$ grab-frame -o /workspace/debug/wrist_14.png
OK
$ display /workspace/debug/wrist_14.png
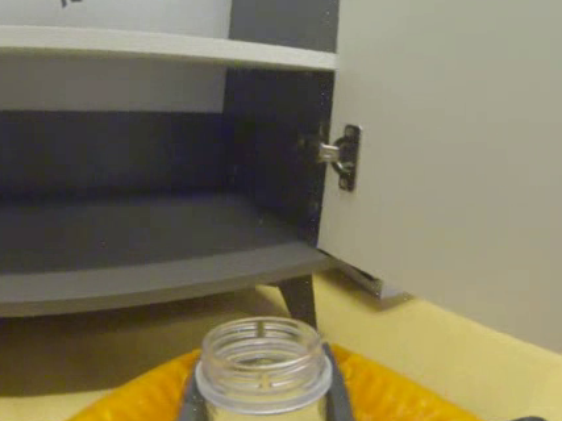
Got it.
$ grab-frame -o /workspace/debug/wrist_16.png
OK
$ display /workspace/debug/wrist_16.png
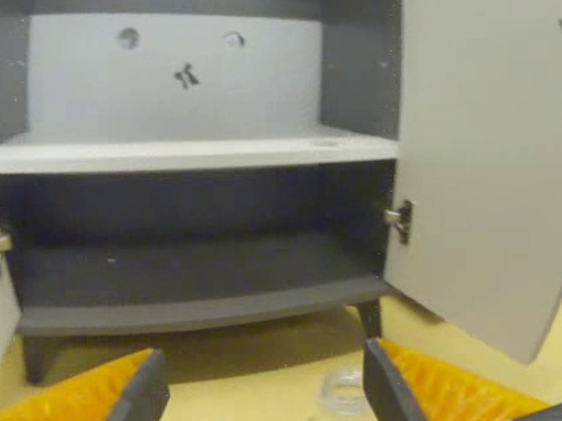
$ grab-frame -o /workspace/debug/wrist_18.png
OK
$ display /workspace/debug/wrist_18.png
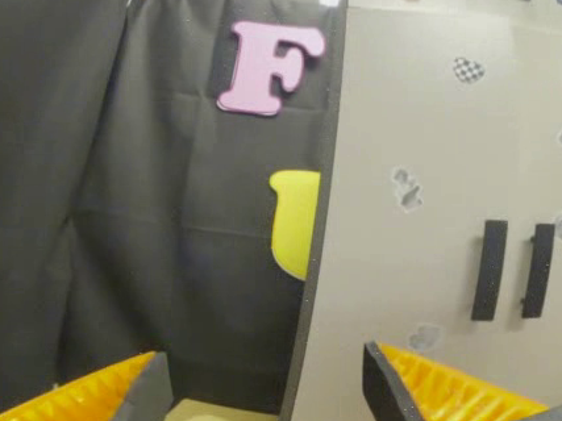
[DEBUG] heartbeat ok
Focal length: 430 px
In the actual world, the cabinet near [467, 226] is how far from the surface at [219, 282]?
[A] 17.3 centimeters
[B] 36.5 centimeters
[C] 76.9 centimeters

C

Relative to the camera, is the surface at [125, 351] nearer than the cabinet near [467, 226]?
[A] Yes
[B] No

B

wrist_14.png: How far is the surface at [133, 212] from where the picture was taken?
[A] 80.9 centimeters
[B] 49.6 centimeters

B

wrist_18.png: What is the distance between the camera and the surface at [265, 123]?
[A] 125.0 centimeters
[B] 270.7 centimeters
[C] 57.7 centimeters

A

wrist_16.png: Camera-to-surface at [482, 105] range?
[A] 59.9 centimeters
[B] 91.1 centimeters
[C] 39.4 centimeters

C

